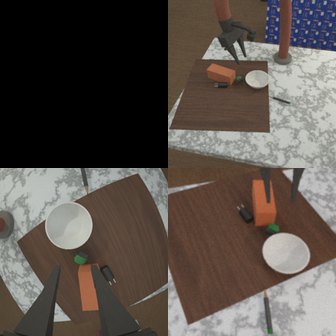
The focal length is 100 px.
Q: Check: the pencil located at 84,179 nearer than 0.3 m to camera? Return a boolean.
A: true
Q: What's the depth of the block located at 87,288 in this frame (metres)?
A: 0.224 m
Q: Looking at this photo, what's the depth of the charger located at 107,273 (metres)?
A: 0.240 m
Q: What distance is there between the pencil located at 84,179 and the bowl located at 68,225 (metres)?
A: 0.122 m
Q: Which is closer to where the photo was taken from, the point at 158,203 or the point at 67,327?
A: the point at 158,203
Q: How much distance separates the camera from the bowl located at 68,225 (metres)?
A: 0.237 m
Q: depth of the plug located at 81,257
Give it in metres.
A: 0.240 m
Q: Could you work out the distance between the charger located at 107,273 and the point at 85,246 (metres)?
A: 0.085 m
